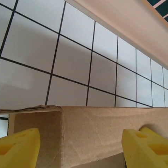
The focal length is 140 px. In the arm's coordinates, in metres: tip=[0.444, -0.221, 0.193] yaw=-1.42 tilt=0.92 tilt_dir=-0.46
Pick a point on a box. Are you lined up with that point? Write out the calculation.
Box: at (107, 128)
Going straight down, the gripper lands at: (65, 132)
Gap right in the picture ≈ 0.047 m
Gap up in the picture ≈ 0.002 m
Picture right, in the arm's axes = (cos(yaw), sin(yaw)) = (cos(-1.42), sin(-1.42)) = (0.150, -0.989)
Picture up, in the arm's axes = (-sin(yaw), cos(yaw)) = (0.989, 0.150)
Move = gap right · picture right + gap up · picture up = 0.047 · (0.150, -0.989) + 0.002 · (0.989, 0.150) = (0.009, -0.046) m
New position = tip + move = (0.444, -0.221) + (0.009, -0.046) = (0.453, -0.267) m
Distance to move = √(0.009² + (-0.046)²) = 0.047 m
Lined up (within 0.02 m)? 0.047 ≥ 0.02, so no
